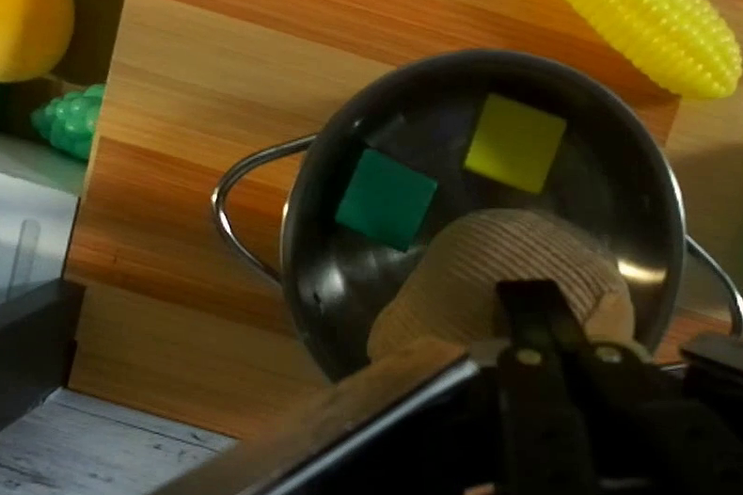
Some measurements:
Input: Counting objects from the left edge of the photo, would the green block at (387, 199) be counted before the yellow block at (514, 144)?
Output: yes
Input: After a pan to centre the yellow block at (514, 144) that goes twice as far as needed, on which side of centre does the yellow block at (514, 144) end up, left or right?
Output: left
